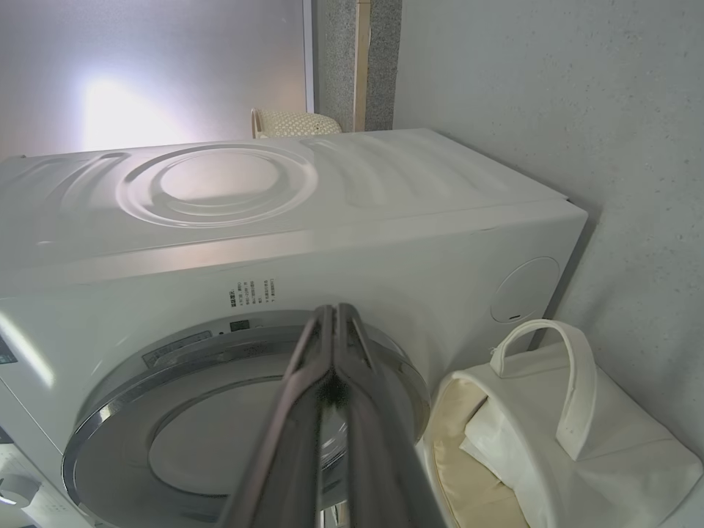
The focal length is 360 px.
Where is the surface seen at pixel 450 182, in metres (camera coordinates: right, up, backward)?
(0.131, 0.108, -0.485)

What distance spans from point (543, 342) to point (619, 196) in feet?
0.72

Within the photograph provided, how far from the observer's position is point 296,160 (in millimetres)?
533

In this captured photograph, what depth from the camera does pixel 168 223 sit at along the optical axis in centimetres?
36.5

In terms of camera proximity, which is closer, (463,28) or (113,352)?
(113,352)

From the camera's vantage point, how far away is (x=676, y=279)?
0.37m

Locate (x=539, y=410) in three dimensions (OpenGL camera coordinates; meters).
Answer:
(0.194, -0.151, -0.379)

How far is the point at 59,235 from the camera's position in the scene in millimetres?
335

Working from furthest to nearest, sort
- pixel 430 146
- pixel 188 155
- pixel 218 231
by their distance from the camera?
1. pixel 430 146
2. pixel 188 155
3. pixel 218 231

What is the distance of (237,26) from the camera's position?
36.27 inches

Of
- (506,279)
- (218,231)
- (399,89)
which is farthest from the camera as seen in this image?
(399,89)

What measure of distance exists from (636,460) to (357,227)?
352 millimetres

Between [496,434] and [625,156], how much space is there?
0.38 m

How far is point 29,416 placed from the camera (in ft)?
1.09

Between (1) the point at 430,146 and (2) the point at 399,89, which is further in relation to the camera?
(2) the point at 399,89

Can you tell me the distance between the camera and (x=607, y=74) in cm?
39.8

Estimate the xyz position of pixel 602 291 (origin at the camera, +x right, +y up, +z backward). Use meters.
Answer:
(0.306, -0.033, -0.449)

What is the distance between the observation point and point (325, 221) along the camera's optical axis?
15.15 inches

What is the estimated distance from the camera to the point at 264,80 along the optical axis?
1.01m

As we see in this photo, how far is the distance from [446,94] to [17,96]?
105.2 cm

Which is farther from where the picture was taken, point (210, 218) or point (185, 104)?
point (185, 104)

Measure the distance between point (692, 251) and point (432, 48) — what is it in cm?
54.7

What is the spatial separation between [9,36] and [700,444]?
1451 mm
